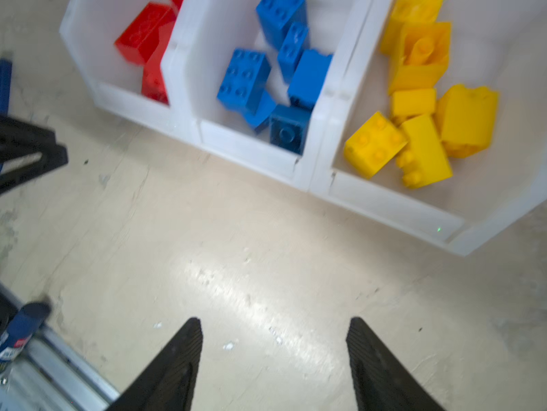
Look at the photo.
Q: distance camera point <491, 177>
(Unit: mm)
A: 152 millimetres
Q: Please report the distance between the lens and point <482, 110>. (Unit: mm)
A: 164 millimetres
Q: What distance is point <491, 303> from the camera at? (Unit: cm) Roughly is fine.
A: 18 centimetres
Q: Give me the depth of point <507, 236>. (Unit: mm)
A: 185 millimetres
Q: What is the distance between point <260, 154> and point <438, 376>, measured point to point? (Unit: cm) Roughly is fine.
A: 22 centimetres
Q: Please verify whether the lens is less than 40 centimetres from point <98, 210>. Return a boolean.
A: true
